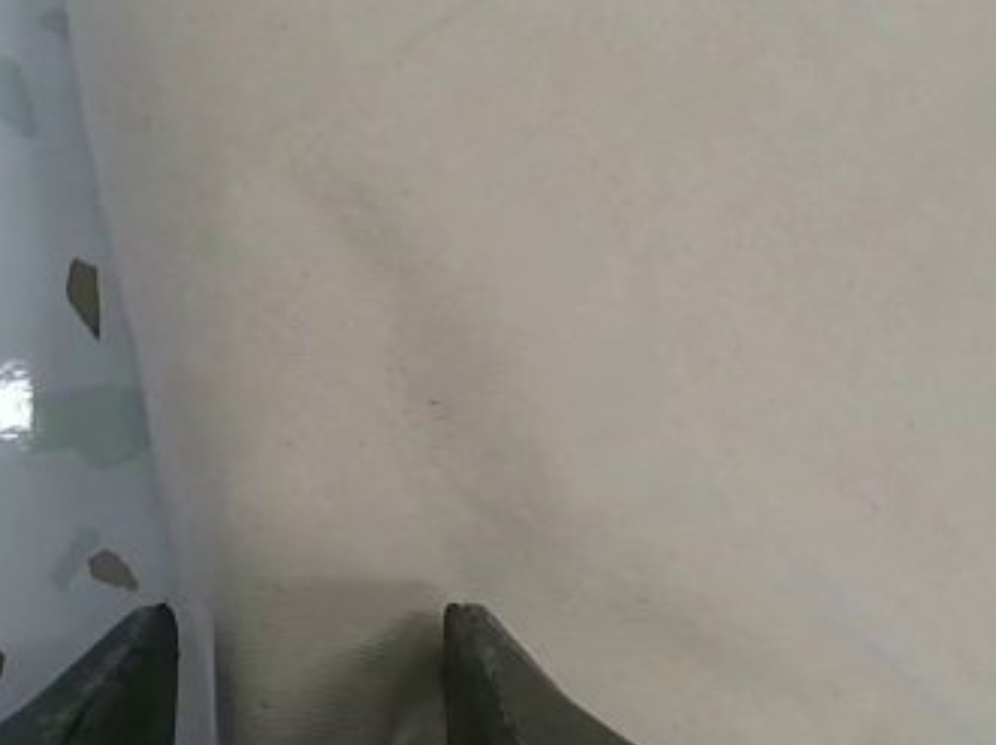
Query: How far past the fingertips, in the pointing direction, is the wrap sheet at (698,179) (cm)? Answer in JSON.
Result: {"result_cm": 8.9}
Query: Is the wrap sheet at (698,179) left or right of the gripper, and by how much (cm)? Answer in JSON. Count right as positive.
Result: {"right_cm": 6.5}
